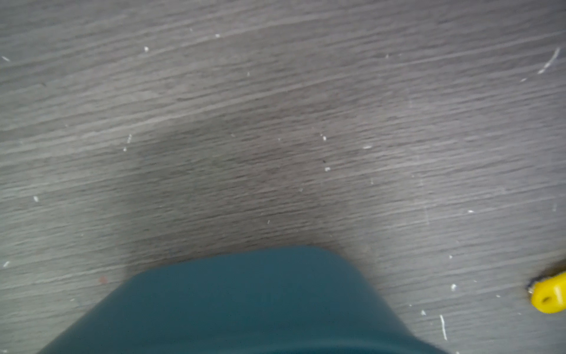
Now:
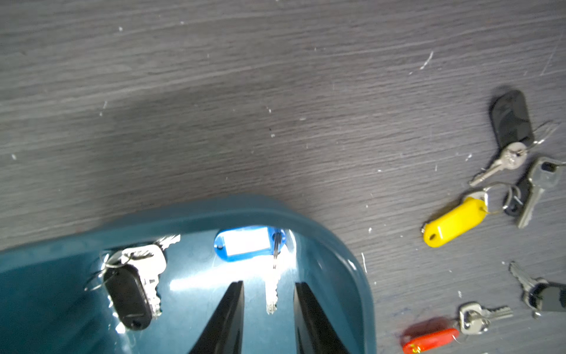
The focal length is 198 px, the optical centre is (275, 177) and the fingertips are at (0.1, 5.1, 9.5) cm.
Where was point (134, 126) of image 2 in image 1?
[162, 163]
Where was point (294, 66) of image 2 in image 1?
[358, 80]
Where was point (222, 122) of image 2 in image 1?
[265, 154]
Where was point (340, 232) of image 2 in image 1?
[412, 289]
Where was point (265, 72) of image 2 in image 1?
[320, 90]
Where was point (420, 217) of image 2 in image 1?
[527, 272]
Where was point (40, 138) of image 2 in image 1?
[62, 178]
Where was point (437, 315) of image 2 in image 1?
out of view
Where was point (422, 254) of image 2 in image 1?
[527, 320]
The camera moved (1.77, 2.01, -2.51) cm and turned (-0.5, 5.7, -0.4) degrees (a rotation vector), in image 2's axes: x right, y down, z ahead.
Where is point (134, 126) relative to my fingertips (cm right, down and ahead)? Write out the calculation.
Match in image 1: (162, 163)
Lens distortion: small, but non-square pixels can throw off triangulation
Depth by eye ≈ 11.9 cm
Right of the camera ≈ -8.4 cm
Down from the camera ≈ -2.8 cm
From the fingertips = (right, down, depth) − fingertips = (-8.4, -2.8, 11.9) − (0.1, 5.1, 9.5) = (-8.5, -7.9, 2.4) cm
If I closed now, would that point be between the fingertips? no
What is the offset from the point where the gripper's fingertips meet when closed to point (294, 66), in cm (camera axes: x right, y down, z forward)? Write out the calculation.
Match in image 1: (358, 80)
Lens distortion: small
Without the rotation = (358, 80) rotated by (0.5, -5.7, 0.4) degrees = (337, 82)
Disparity in x = 337 − 294 = 43 px
Pixels from centre = 337 − 275 = 62 px
Depth = (focal length × move right − pixels from centre × move ahead) / disparity = (198 × 1.77 − 62 × (-2.51)) / 43 = (350.46 − (-155.62)) / 43 = 506.08 / 43 = 11.8 cm
Right of the camera ≈ 1.2 cm
Down from the camera ≈ -6.2 cm
From the fingertips = (right, down, depth) − fingertips = (1.2, -6.2, 11.8) − (0.1, 5.1, 9.5) = (1.1, -11.3, 2.3) cm
If I closed now, would that point be between the fingertips? no
